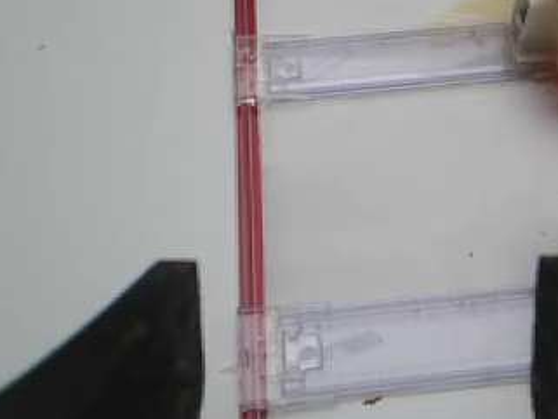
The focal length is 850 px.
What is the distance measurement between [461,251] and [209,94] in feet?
0.458

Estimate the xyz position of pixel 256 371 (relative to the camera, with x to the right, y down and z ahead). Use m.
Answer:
(-0.008, 0.062, 0.340)

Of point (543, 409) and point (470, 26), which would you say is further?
point (470, 26)

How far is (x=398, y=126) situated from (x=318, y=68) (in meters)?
0.051

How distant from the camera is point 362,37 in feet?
1.344

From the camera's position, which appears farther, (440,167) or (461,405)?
(440,167)

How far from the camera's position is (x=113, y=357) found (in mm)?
92

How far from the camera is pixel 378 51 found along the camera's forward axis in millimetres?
405

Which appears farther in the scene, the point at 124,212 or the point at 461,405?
the point at 124,212

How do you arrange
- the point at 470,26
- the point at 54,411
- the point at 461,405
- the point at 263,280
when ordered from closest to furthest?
the point at 54,411 < the point at 461,405 < the point at 263,280 < the point at 470,26

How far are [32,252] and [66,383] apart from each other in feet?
0.976

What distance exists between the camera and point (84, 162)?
39.2 centimetres

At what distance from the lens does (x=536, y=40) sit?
0.373 m

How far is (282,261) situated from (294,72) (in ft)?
0.322

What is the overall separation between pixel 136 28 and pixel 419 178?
0.163 metres

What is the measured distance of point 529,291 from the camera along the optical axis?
34.1cm

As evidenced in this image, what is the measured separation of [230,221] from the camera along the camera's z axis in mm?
370

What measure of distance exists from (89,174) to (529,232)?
194 mm

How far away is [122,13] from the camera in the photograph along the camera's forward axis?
0.432 metres

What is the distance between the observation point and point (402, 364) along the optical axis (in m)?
0.334

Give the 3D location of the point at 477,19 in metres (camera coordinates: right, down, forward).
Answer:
(0.098, -0.093, 0.408)

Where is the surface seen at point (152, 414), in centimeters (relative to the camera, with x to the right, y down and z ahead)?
(-1.4, 2.3, 10.0)

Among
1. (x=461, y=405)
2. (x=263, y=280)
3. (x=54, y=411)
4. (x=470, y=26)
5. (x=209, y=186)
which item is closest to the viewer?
(x=54, y=411)
